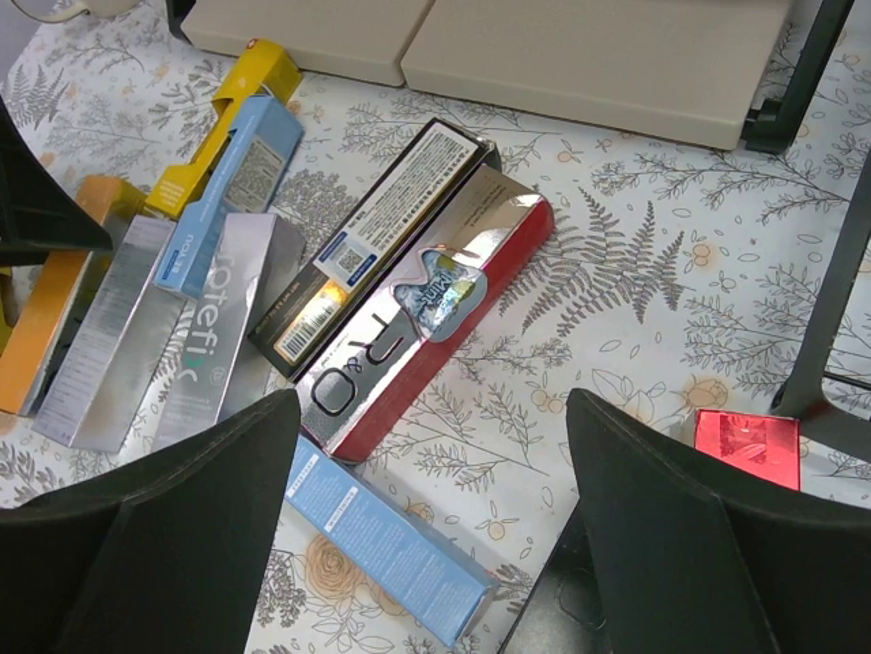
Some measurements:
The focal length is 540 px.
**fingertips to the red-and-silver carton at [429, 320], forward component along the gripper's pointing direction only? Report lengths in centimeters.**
11.5 cm.

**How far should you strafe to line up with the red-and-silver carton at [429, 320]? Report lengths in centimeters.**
Left: 0.3 cm.

